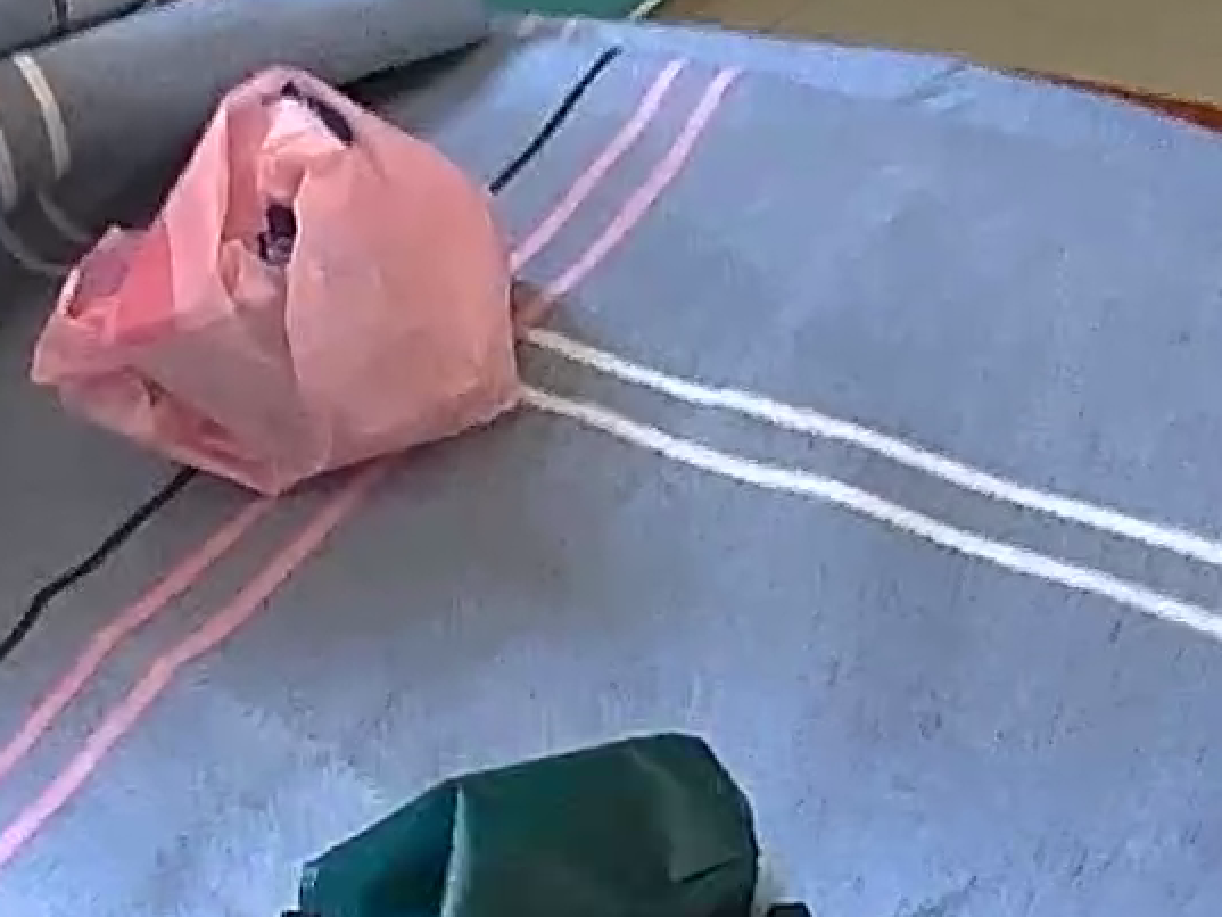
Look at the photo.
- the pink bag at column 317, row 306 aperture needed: 6.6 cm
